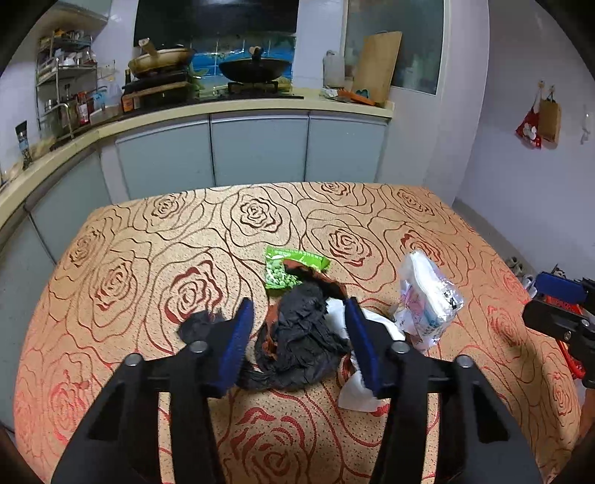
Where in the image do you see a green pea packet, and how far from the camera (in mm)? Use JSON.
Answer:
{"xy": [276, 275], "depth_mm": 188}

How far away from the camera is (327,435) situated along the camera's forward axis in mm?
108

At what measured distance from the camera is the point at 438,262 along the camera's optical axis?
0.785 feet

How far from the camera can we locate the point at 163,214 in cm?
27.6

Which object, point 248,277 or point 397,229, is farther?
point 397,229

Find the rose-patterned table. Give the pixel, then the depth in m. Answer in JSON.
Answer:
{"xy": [148, 268], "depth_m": 0.202}

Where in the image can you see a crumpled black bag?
[301,342]

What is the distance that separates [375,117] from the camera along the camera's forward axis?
32.39 inches

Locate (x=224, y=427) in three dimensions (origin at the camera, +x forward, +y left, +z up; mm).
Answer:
(107, 46, -114)

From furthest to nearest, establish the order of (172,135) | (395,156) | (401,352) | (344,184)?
(395,156), (172,135), (344,184), (401,352)

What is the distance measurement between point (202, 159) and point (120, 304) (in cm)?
69.4

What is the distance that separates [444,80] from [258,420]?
0.954 m

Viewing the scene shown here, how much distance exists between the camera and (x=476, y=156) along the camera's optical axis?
1.516 meters

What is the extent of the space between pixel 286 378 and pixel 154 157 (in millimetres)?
830

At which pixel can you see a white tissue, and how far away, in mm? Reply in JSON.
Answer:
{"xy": [357, 394], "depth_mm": 112}

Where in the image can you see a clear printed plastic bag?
(427, 301)

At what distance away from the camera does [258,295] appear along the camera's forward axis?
0.192 meters

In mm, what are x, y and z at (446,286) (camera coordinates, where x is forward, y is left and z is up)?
(117, -90, -23)

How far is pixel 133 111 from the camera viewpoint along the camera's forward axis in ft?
2.325

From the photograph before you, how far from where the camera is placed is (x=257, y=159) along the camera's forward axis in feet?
2.619

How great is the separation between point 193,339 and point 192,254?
0.447ft
